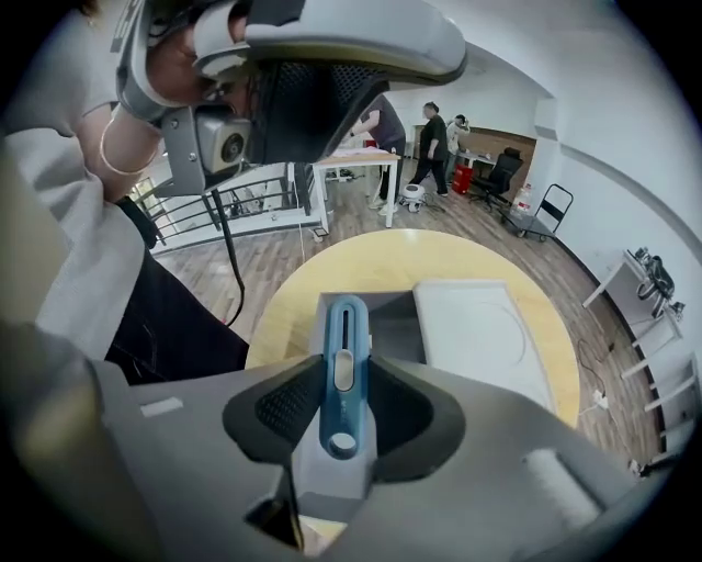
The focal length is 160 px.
the blue utility knife at (342,379) range from camera ... 9.1 cm
camera range to the box at (394,322) ... 23.2 cm
pixel (263,204) camera distance ... 176.4 cm
proximity winner pixel (263,262) vs pixel (244,333) ... pixel (244,333)
closer to viewer pixel (324,153) vs pixel (445,356) ... pixel (324,153)
